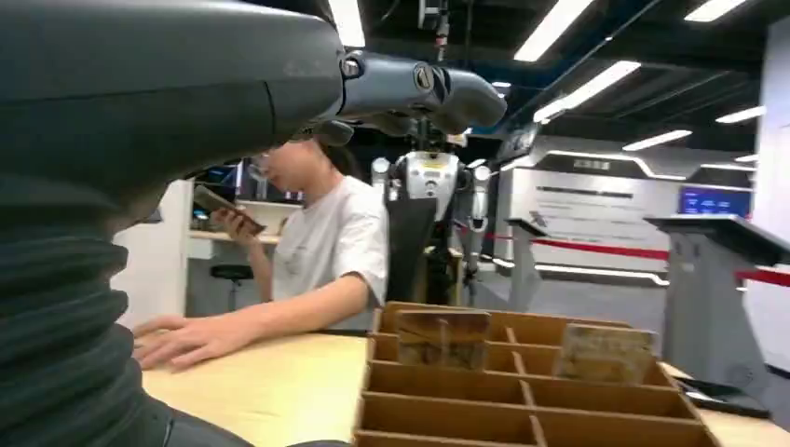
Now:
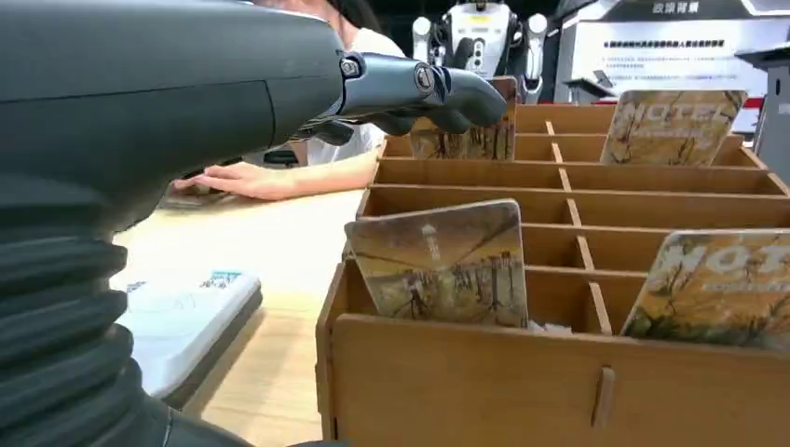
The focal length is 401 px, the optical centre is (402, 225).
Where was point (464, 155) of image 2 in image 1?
[444, 364]
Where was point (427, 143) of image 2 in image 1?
[414, 353]
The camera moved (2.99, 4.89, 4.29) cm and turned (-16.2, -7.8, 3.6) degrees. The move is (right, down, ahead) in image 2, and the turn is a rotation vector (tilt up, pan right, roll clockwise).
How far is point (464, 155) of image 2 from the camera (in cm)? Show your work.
Match in image 1: (444, 364)
Lens distortion: small
Corrected for the turn = (444, 364) rotated by (16.2, 7.8, -3.6) degrees = (502, 243)
Shift in y = 243 - 155 = 88 px
Pixels from centre = 243 - 225 = 18 px
Depth = (focal length * move down - pixels from centre * move ahead) / shift = (401 * 4.89 - 18 * 4.29) / 88 = (1960.89 - 77.22) / 88 = 1883.67 / 88 = 21.4 cm
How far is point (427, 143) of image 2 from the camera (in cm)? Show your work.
Match in image 1: (414, 353)
Lens distortion: small
Corrected for the turn = (414, 353) rotated by (16.2, 7.8, -3.6) degrees = (472, 234)
Shift in y = 234 - 143 = 91 px
Pixels from centre = 234 - 225 = 9 px
Depth = (focal length * move down - pixels from centre * move ahead) / shift = (401 * 4.89 - 9 * 4.29) / 91 = (1960.89 - 38.61) / 91 = 1922.28 / 91 = 21.1 cm
